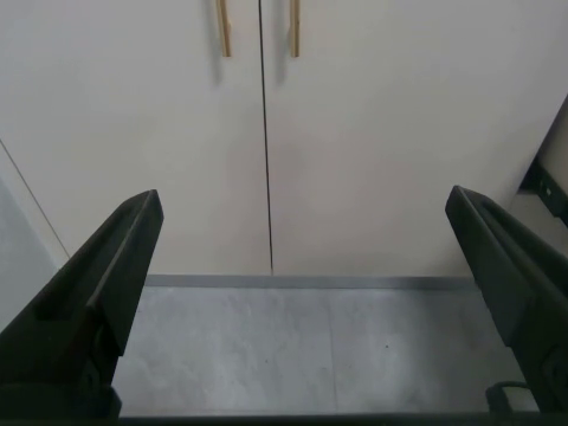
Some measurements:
Query: Taking 300 mm as the threshold, is the spot at x=411, y=33 beyond it from the camera? Reply YES or NO.
Result: YES
Query: What depth does the camera see the spot at x=503, y=150 at?
Result: 564 mm
Query: What's the depth to the spot at x=412, y=277?
Result: 827 mm
Query: Camera-to-spot at x=494, y=27 range?
Result: 448 mm
Query: Please report the distance between the lens and the spot at x=561, y=18.
Result: 442 mm
